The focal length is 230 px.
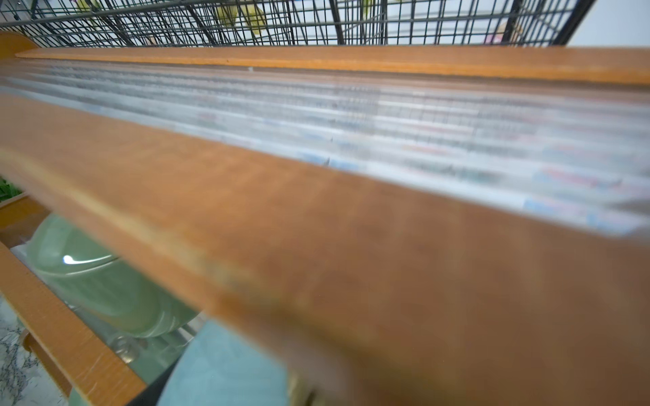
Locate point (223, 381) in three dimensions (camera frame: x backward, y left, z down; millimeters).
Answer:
(-59, 27, 44)

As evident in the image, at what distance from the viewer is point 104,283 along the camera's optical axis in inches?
4.20

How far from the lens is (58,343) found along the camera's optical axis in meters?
0.145

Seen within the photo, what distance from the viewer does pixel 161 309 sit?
0.133m

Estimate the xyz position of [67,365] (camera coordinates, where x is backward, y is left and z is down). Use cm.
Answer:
(-13.6, 15.6, 9.2)

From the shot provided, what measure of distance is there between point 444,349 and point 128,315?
159mm

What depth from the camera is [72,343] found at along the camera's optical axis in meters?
0.145

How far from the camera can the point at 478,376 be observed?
0.153ft

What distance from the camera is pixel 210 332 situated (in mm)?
67

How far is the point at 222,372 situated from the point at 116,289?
92 mm

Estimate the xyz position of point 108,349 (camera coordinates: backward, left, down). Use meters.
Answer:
(-0.143, 0.137, 0.087)

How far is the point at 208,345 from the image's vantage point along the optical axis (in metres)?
0.066

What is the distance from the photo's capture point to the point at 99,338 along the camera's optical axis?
5.82 inches

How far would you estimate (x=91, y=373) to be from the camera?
0.133 m
